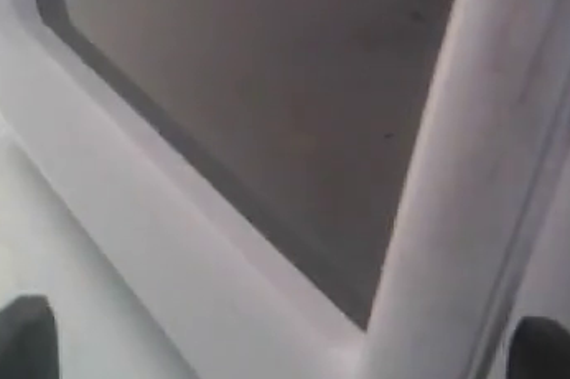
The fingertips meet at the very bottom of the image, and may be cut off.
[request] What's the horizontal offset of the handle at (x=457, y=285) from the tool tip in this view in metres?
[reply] right 0.028 metres
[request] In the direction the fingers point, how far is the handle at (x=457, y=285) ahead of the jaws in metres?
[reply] 0.015 metres
